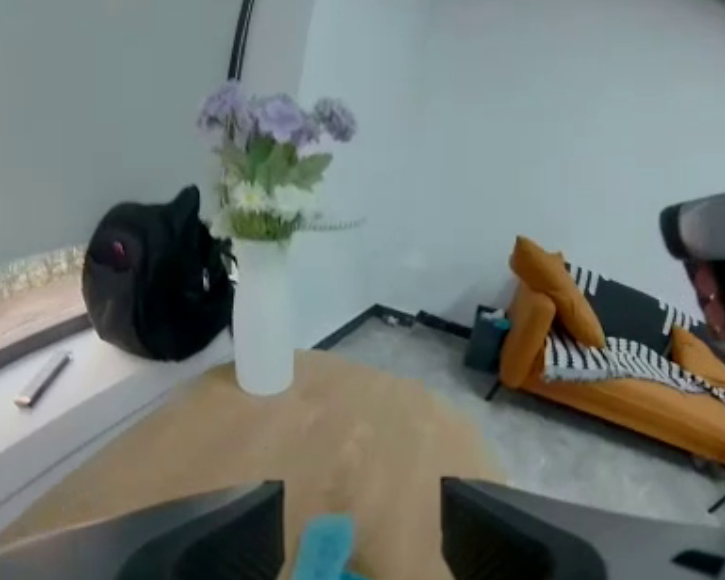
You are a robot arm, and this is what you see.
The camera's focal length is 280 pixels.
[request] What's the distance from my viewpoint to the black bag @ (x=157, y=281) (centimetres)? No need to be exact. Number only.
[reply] 46
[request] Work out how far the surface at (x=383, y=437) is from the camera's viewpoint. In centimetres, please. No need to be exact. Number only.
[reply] 35
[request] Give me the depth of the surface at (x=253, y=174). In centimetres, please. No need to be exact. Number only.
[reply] 30
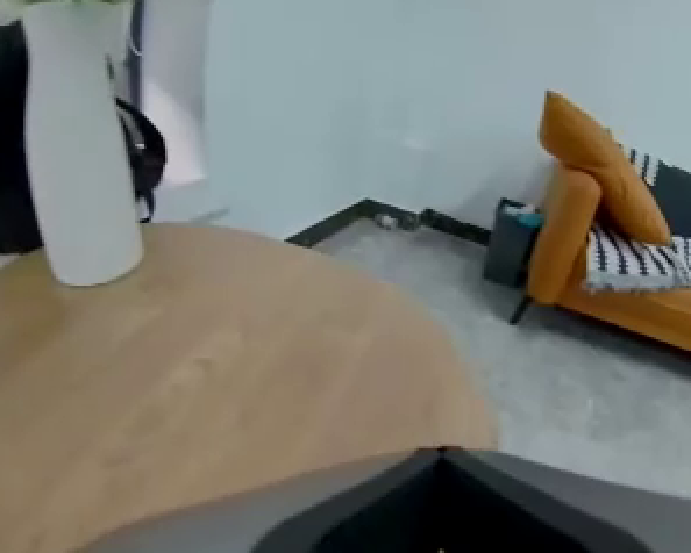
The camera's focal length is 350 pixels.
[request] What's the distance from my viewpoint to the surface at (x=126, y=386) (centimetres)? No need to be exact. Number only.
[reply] 23
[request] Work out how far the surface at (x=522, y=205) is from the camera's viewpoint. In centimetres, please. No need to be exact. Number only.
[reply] 127
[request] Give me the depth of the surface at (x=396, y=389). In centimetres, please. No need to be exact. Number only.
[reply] 24
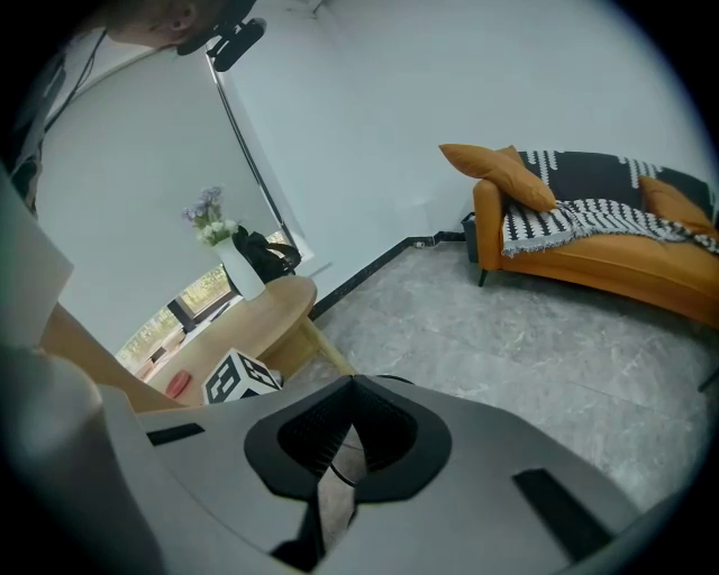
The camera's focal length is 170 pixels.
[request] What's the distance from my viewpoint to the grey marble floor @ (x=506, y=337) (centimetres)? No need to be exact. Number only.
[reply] 53
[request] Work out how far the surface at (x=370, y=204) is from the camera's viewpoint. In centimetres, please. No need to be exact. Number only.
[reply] 122
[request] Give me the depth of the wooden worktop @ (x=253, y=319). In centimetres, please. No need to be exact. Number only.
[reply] 43
